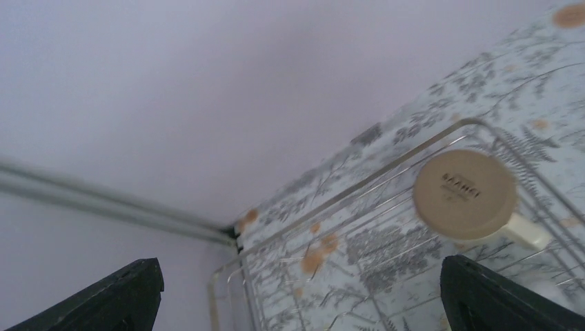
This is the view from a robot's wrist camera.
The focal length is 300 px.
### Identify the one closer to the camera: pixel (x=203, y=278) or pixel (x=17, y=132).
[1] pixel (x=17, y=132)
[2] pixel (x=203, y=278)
1

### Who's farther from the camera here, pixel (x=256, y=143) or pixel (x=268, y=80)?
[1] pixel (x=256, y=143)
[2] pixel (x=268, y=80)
1

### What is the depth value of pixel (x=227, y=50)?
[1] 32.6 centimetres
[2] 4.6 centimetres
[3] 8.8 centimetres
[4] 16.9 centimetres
1

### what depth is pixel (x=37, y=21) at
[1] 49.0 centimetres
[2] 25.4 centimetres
2

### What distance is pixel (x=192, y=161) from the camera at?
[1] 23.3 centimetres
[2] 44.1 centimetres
2

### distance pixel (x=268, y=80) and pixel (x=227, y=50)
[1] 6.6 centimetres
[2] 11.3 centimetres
1

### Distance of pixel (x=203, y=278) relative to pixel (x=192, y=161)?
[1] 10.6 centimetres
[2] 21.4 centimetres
2

